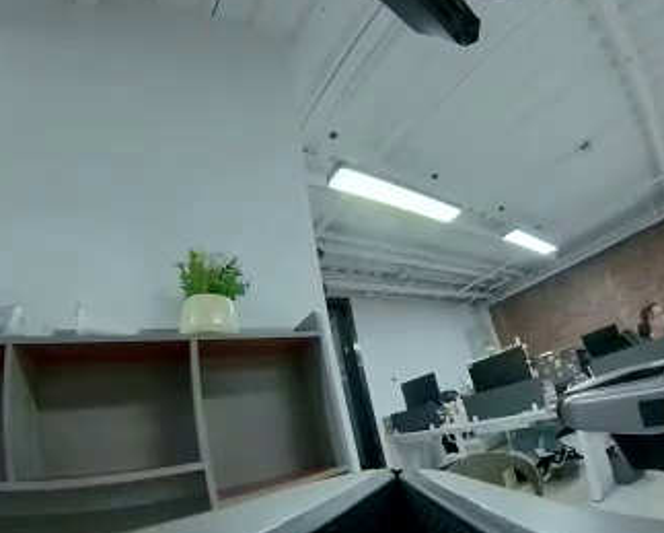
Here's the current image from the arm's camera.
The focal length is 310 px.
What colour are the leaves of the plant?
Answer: Green
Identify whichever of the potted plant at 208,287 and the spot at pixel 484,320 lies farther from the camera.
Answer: The spot at pixel 484,320
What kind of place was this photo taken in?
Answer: It was taken indoors in an office with desks and monitors.
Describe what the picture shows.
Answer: A tilted view of a room with a potted plant on top of an open shelf unit at the left, and desks with black monitors under bright ceiling lights at the right.
